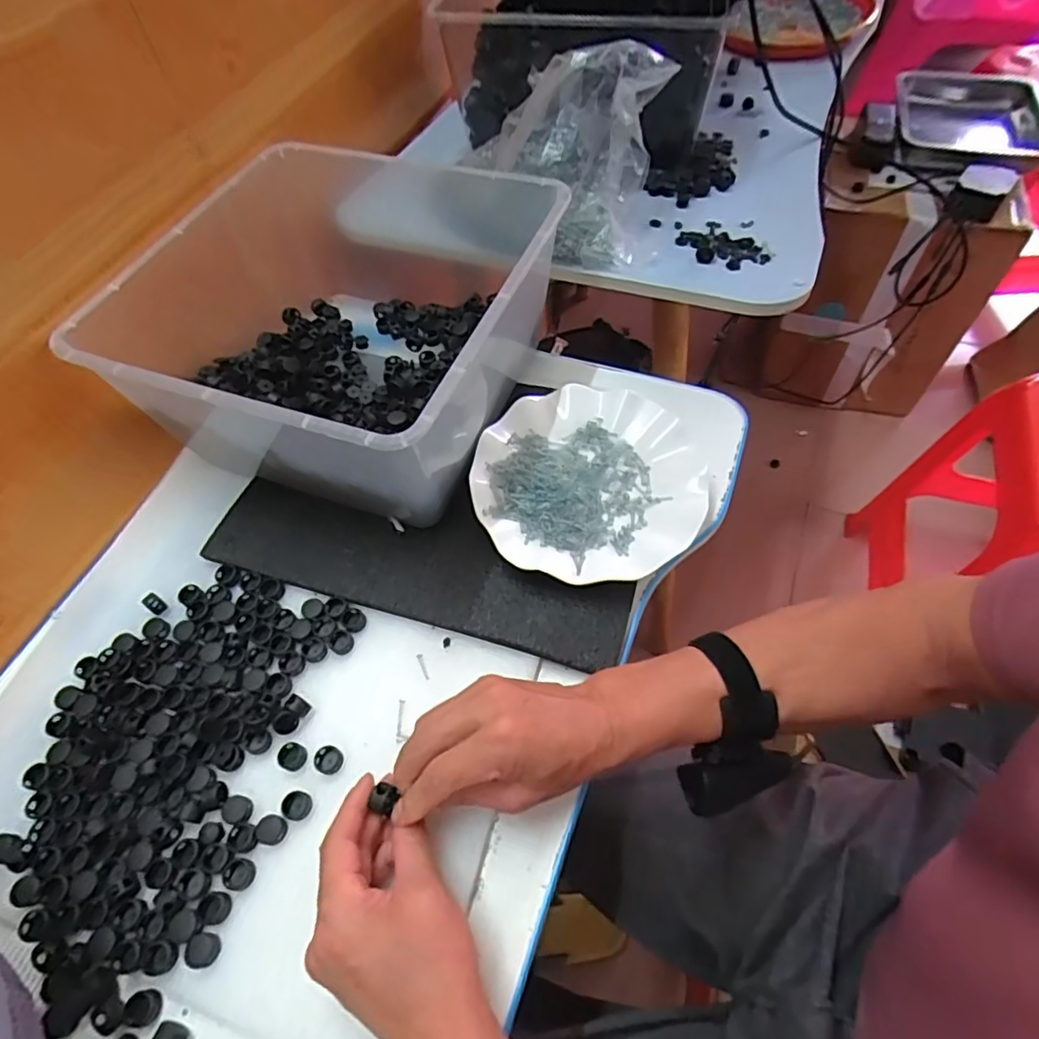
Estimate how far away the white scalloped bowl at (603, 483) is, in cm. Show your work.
Endpoints: (469, 483), (710, 483)
Actual span ≈ 19.6 cm
Span in the image = 710 - 469 = 241 px
Focal length ≈ 600 px
Depth = focal length * actual span / span in the image = 600 * 19.6 / 241 = 48.8 cm
